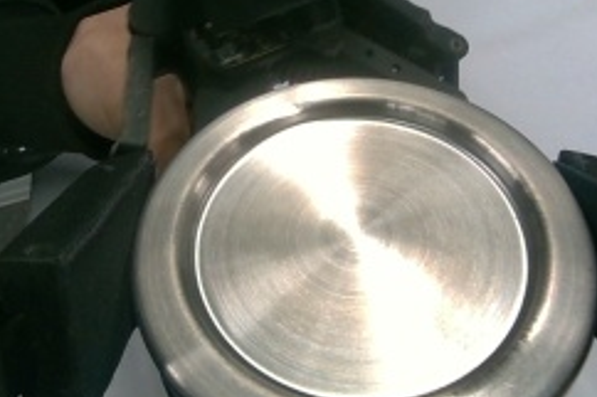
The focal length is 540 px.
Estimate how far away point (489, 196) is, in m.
0.083
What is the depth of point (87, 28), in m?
0.220
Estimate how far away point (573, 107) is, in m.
0.361
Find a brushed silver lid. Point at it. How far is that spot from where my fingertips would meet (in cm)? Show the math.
Where the fingertips would meet: pixel (347, 183), depth ≈ 11.2 cm
Brushed silver lid: pixel (366, 274), depth ≈ 7.6 cm
Forward = object depth - fingertip depth = 7.6 - 11.2 = -3.6 cm
Right of the fingertips ≈ 0.0 cm
Down from the fingertips ≈ 1.1 cm
Distance = √(forward² + right² + down²) = √((-3.6)² + 0.0² + 1.1²) = 3.8 cm
